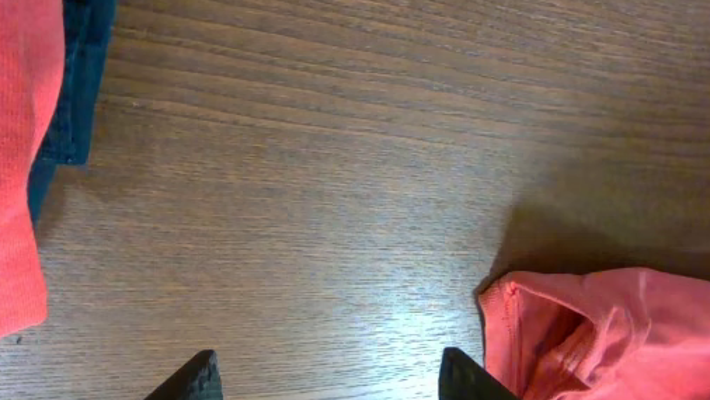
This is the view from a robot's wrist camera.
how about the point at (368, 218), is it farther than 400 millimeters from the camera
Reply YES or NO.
NO

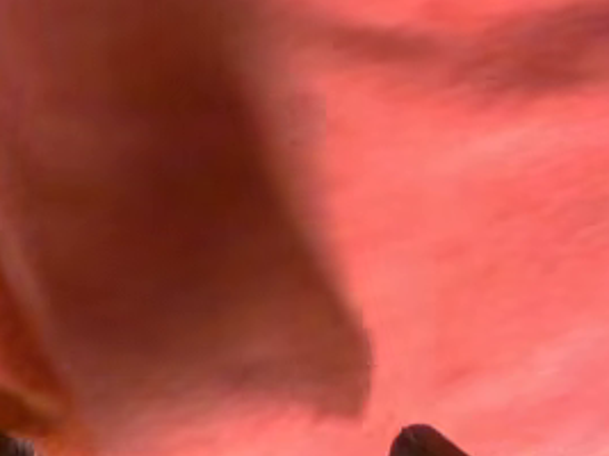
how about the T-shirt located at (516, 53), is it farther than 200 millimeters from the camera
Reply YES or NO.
NO

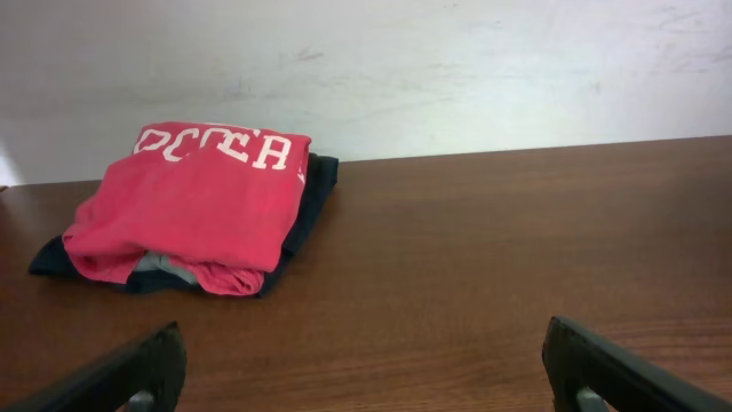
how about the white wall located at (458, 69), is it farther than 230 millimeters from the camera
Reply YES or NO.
YES

